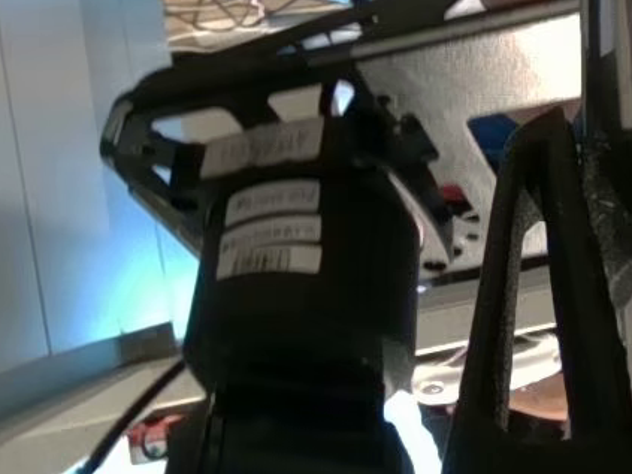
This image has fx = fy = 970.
Distance of the spot at (60, 376) from the lens? 30.6 inches
Pick the farther one: the spot at (94, 228) or the spot at (357, 250). the spot at (94, 228)
Tell me how far into the scene the spot at (318, 301) sits, measured from the camera. 13.3 inches
How far into the scene is the spot at (295, 199), counting from the camera? 14.0 inches
